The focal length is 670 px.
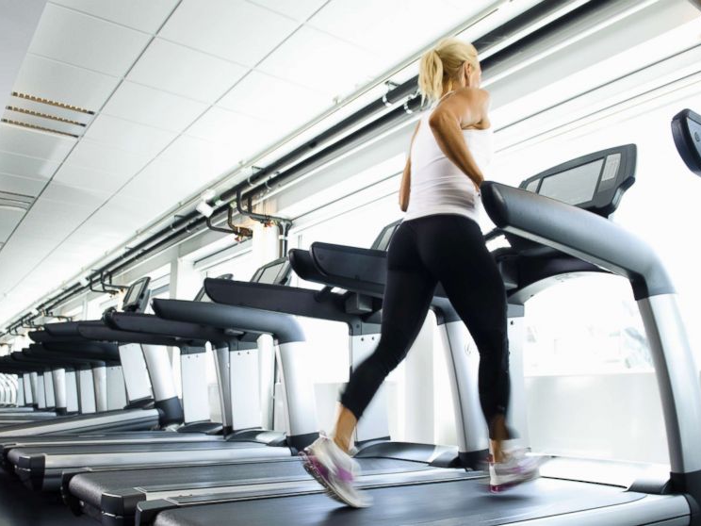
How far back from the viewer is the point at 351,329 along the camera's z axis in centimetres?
307

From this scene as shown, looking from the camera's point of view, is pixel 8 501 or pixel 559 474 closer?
pixel 559 474

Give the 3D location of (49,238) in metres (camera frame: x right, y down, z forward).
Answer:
(-3.78, -0.30, 8.52)

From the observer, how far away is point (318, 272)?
2.26 m

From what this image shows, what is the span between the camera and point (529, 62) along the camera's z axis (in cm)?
364

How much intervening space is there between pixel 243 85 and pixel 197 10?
813 millimetres

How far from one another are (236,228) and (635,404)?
4.59 meters

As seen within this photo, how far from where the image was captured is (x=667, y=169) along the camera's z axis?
3.30m

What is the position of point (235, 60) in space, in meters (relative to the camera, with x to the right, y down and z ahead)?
(-0.68, -1.19, 3.97)

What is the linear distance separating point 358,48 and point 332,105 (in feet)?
2.57

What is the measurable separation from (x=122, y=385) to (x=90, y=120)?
2626mm

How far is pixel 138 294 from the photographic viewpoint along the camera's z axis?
207 inches

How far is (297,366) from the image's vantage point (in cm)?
337

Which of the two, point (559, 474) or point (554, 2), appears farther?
point (554, 2)

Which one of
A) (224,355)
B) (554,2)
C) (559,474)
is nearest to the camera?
(559,474)

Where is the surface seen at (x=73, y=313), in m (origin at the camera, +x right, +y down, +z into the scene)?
(-5.95, 1.08, 14.52)

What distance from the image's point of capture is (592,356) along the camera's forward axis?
3.53m

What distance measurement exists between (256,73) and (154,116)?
1054 mm

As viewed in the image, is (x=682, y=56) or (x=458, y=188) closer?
(x=458, y=188)

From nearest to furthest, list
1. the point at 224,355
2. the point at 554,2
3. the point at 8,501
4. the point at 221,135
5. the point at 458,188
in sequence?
the point at 458,188 → the point at 8,501 → the point at 554,2 → the point at 224,355 → the point at 221,135

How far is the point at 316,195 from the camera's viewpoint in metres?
5.64

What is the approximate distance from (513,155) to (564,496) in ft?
8.83

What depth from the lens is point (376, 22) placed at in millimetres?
3525
